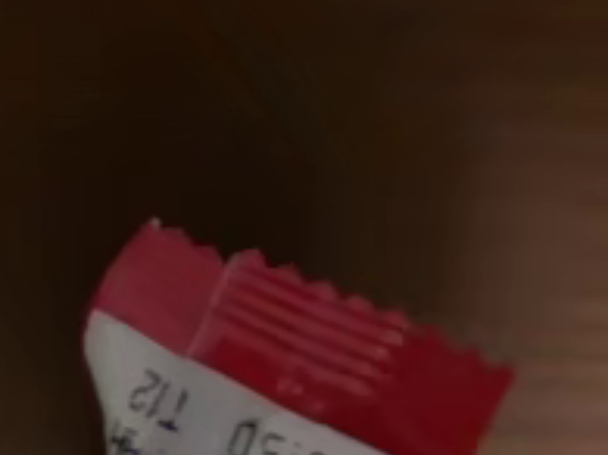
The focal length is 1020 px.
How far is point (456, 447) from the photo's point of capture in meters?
0.077

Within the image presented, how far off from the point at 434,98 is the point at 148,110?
0.025m

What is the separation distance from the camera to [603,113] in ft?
0.309

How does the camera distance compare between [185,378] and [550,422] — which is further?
[550,422]

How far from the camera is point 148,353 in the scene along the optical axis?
0.261 ft

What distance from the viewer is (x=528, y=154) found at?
9.4 cm

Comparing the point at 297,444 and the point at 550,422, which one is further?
the point at 550,422

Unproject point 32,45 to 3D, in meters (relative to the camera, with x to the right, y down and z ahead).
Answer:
(-0.022, -0.015, 0.083)

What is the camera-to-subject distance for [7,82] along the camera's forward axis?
0.083m

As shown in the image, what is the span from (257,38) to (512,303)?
1.37 inches

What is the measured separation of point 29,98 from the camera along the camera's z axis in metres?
0.084

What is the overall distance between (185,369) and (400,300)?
2.6 centimetres

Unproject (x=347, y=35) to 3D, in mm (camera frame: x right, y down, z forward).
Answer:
(3, -16, 88)

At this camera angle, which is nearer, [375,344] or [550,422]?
[375,344]

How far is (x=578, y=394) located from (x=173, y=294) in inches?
1.76

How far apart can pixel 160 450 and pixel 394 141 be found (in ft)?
0.111

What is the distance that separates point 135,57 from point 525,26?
0.108 ft

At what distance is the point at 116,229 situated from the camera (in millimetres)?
88

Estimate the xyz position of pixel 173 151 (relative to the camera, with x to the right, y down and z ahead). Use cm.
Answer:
(-1.1, -0.6, 8.8)

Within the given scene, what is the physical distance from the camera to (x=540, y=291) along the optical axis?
0.322 feet

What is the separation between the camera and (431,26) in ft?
0.291
